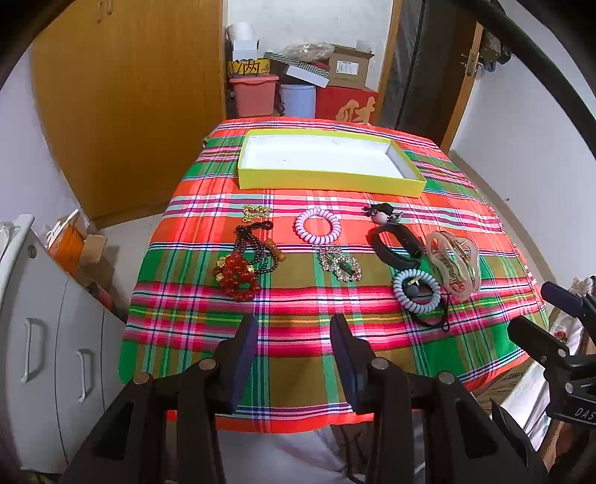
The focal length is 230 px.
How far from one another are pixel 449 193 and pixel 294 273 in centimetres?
34.4

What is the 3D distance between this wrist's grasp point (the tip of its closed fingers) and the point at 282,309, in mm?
71

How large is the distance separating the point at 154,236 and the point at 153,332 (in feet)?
0.410

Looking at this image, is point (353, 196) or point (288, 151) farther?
point (288, 151)

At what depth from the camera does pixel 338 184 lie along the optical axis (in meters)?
0.301

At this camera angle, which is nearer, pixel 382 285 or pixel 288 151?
pixel 382 285

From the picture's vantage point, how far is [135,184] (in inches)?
30.97

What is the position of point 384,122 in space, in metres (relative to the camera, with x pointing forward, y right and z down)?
(1.622, 0.778, -1.197)

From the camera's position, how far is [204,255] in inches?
9.09

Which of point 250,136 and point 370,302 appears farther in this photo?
point 250,136

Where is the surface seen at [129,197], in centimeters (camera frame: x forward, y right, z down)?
(82.2, -76.6, -28.8)

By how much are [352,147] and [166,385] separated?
453mm

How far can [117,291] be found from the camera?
0.717 metres

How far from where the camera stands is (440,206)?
0.319 metres

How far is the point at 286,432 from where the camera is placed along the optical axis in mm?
141

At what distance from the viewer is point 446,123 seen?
144.1cm

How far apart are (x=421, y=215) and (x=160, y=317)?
0.354m

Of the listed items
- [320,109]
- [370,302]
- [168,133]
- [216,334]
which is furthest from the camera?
[320,109]

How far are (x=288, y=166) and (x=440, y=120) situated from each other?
6.967 feet

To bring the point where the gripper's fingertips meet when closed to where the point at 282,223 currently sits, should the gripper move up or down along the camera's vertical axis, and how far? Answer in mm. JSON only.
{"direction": "up", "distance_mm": 77}

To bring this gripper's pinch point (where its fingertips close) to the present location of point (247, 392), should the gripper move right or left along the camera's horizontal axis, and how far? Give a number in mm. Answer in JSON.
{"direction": "left", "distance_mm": 37}

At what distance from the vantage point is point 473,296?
8.51 inches

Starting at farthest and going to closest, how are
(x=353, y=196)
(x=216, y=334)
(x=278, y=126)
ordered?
(x=278, y=126) > (x=353, y=196) > (x=216, y=334)

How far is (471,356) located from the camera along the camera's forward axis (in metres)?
0.171

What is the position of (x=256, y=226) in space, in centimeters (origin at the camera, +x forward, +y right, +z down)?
(25.4, -4.3, -3.7)

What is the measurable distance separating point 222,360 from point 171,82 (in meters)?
0.869

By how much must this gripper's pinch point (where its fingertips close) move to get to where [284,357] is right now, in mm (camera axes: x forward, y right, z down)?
(44, -9, 45)
